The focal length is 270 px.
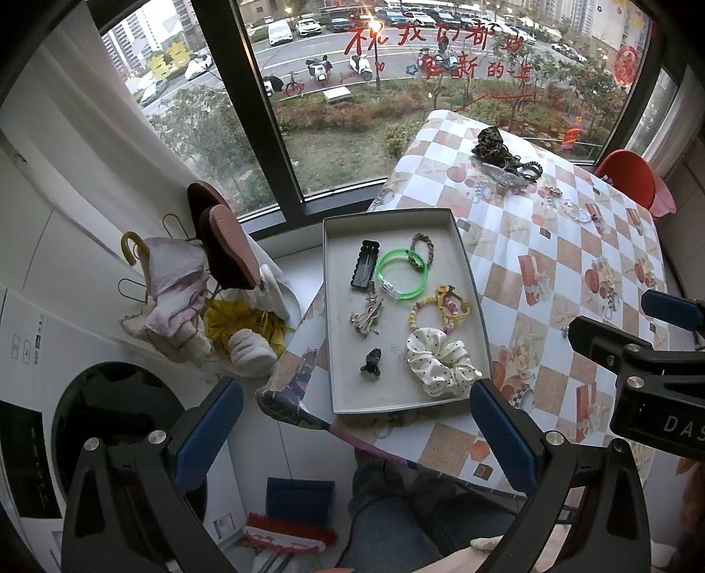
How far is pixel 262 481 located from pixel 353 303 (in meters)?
0.825

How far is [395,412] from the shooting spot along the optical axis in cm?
34.1

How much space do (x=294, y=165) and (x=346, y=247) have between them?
0.571 m

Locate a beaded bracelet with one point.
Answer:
(423, 308)

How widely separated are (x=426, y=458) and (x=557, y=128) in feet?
4.168

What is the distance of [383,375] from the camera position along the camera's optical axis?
356 mm

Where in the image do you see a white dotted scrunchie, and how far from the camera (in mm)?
(440, 364), 320 mm

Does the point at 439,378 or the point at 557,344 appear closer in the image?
the point at 439,378

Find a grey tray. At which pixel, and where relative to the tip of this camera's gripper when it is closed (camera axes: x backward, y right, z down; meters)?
(339,308), offset (-0.267, -0.024, -0.024)

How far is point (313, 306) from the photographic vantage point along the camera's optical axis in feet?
1.371

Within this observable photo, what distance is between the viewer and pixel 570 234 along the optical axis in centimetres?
41.7

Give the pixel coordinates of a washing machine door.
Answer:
(113, 423)

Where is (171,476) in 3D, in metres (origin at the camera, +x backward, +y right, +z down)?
(-0.053, -0.053, 0.051)

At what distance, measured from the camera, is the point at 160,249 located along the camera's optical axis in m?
0.498

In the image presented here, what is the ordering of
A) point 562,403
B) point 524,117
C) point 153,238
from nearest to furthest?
point 562,403, point 153,238, point 524,117

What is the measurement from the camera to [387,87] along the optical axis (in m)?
0.606

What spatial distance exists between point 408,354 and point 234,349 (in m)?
0.583

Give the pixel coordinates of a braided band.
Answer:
(422, 251)

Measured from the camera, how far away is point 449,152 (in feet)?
1.694

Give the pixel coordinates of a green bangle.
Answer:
(402, 273)

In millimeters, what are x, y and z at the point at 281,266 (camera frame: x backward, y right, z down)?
(-1128, -316, -147)

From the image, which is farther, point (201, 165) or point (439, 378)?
point (201, 165)

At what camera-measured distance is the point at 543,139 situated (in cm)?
78.4
